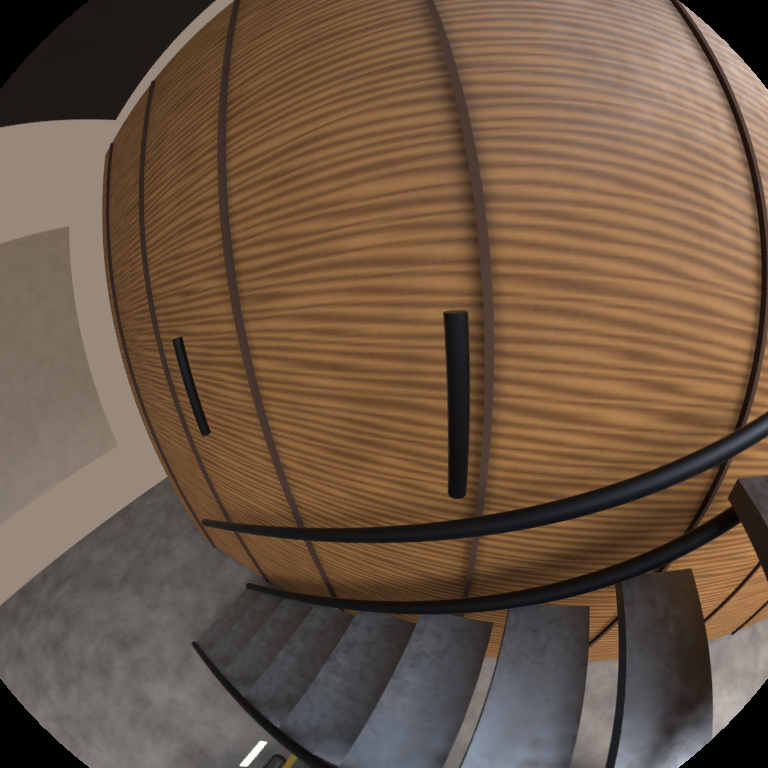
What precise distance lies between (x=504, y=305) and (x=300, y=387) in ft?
2.541

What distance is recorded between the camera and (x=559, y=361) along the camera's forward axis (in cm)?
68.0

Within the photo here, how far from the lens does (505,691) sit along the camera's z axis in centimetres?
47.0

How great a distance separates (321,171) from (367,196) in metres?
0.198

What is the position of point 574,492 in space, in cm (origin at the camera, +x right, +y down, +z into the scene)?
(63.5, 36.2, 78.2)

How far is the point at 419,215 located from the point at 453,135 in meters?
0.258

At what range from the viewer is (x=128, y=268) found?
146.4 centimetres

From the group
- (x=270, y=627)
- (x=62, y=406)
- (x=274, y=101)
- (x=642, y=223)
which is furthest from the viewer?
(x=62, y=406)

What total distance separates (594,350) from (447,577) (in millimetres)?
1204

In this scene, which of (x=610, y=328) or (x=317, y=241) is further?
(x=317, y=241)

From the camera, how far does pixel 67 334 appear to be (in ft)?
12.589

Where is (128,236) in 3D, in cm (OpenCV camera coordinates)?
(-186.9, -107.9, 135.2)

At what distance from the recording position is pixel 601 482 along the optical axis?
0.729m

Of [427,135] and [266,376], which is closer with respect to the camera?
[427,135]

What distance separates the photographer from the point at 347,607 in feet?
4.078

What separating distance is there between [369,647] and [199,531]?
2.970 meters

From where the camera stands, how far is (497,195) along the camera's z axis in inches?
23.16

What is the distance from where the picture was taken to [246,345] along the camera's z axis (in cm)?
111.9

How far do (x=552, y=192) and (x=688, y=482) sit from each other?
3.415ft

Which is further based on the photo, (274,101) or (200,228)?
(200,228)

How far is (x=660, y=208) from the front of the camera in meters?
0.401

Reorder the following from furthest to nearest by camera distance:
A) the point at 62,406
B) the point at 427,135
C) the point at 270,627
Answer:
the point at 62,406 > the point at 270,627 > the point at 427,135

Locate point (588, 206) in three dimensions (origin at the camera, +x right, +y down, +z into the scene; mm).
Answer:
(504, -438, 500)
